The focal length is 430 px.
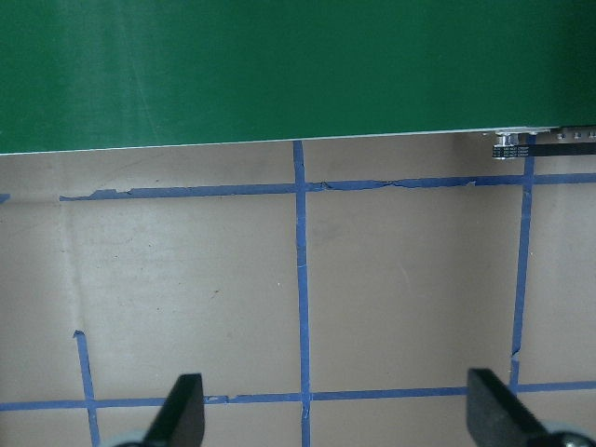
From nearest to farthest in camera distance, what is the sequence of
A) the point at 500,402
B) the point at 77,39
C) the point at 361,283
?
the point at 500,402
the point at 77,39
the point at 361,283

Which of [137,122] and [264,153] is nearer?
[137,122]

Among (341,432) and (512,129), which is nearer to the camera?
(512,129)

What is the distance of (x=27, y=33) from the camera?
35.3 cm

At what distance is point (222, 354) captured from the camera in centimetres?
48.8

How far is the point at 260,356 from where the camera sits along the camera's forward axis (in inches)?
19.25

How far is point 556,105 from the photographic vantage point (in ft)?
1.197

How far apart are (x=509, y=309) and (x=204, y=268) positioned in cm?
34.0

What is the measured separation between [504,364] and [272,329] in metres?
0.268

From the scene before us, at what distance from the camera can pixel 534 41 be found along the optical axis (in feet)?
1.171

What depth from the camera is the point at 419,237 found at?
0.464 metres

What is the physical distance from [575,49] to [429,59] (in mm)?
122

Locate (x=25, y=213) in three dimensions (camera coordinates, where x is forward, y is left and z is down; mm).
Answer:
(454, 289, -10)

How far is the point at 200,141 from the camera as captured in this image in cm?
36.8

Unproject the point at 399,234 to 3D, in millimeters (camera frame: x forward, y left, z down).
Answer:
(463, -106, 11)

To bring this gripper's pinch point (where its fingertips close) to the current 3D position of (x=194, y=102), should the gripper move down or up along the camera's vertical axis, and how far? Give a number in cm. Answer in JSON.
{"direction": "up", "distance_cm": 15.9}

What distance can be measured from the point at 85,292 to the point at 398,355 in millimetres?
353

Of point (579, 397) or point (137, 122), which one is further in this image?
point (579, 397)

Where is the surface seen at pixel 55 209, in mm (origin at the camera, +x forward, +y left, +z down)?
(454, 257, -15)

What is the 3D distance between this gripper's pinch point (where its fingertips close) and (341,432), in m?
0.398

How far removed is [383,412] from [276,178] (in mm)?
298

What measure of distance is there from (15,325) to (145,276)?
0.523ft

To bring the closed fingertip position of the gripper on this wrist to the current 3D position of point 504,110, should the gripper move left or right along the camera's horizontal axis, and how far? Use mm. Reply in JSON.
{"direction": "right", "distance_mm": 161}

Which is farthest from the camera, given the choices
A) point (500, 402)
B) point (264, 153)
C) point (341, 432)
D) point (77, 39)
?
point (341, 432)

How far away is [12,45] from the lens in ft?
1.163

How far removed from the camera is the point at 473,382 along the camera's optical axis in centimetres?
13.9

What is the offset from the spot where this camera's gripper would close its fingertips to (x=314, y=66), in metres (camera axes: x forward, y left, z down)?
(0.200, 0.000, -0.188)
